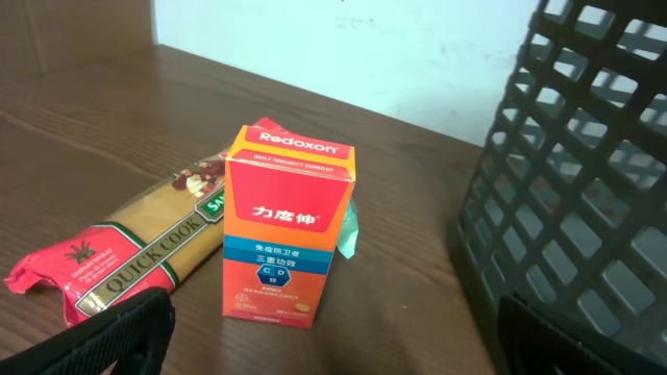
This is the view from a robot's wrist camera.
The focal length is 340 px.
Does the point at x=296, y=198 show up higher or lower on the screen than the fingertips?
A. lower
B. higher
B. higher
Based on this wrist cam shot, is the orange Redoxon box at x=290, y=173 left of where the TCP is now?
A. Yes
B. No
A. Yes
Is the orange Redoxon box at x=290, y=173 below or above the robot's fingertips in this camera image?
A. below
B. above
B. above
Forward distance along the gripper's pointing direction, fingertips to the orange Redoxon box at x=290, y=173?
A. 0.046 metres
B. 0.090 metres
B. 0.090 metres
